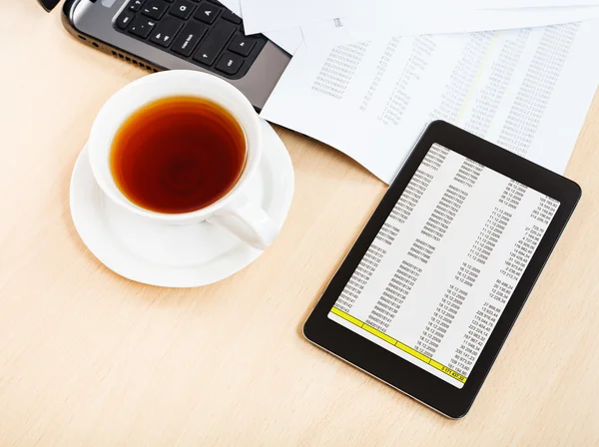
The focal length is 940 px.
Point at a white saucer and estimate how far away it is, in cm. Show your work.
Location: (176, 241)
Endpoints: (86, 243), (290, 206)
Size in pixels = sqrt((290 - 86)**2 + (243 - 206)**2) = 207 px
Real size ~ 14.5 cm
Distance from the camera = focal length * real size / size in pixels = 940 * 14.5 / 207 = 65.8 cm
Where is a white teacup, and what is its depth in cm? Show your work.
Location: (202, 88)
Endpoints: (118, 92), (278, 231)
Size in pixels = sqrt((278 - 118)**2 + (231 - 92)**2) = 212 px
Real size ~ 14.1 cm
Distance from the camera = focal length * real size / size in pixels = 940 * 14.1 / 212 = 62.5 cm
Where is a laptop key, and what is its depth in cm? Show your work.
Location: (215, 42)
Endpoints: (200, 61), (230, 23)
Size in pixels = sqrt((230 - 200)**2 + (61 - 23)**2) = 48 px
Real size ~ 3.7 cm
Distance from the camera = focal length * real size / size in pixels = 940 * 3.7 / 48 = 72.5 cm
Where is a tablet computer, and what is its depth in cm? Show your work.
Location: (443, 268)
Endpoints: (375, 376), (515, 155)
Size in pixels = sqrt((515 - 375)**2 + (376 - 155)**2) = 262 px
Real size ~ 18.4 cm
Distance from the camera = focal length * real size / size in pixels = 940 * 18.4 / 262 = 66.0 cm
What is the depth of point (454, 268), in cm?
66.1
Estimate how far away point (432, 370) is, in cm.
63.9
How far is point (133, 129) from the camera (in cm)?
64.7
